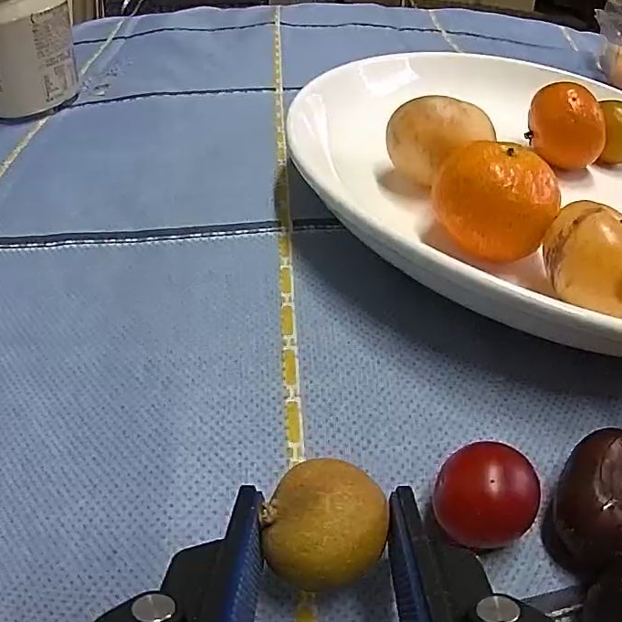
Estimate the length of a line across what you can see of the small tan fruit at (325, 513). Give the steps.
Actual size ≈ 2.8 cm
Edge pixels: (325, 458), (325, 589)
Size in pixels = 589 − 458 = 131 px
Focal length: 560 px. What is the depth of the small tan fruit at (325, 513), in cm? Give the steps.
Distance = focal length × actual size ÷ size in pixels = 560 × 2.8 ÷ 131 = 12.0 cm
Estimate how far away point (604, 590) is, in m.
0.11
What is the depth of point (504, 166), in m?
0.18
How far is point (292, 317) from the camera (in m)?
0.19
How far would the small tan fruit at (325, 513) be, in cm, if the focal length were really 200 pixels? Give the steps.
Distance = focal length × actual size ÷ size in pixels = 200 × 2.8 ÷ 131 = 4.3 cm
